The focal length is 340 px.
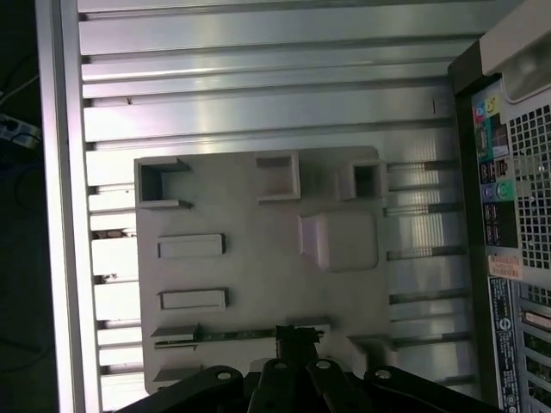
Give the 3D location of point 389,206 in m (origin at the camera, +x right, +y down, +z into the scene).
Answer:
(0.105, -0.004, 0.311)

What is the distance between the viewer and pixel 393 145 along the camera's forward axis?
312 mm

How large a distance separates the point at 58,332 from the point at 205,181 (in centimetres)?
18.4

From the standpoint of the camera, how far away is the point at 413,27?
0.316 metres

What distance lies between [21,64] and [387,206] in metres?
1.321

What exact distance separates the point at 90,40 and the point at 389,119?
11.08 inches

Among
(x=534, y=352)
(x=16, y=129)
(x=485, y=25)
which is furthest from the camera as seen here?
(x=16, y=129)

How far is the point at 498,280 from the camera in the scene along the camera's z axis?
29.4cm

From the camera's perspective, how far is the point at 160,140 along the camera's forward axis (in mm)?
306

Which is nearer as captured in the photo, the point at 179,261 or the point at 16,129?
the point at 179,261

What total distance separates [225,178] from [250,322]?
0.416ft

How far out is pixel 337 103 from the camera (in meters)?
0.311

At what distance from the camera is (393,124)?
1.029 feet

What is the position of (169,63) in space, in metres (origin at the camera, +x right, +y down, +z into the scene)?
(-0.095, -0.135, 0.308)

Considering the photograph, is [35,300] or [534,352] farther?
[35,300]

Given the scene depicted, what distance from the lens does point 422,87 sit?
1.032 feet

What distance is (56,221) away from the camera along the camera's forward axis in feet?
0.979
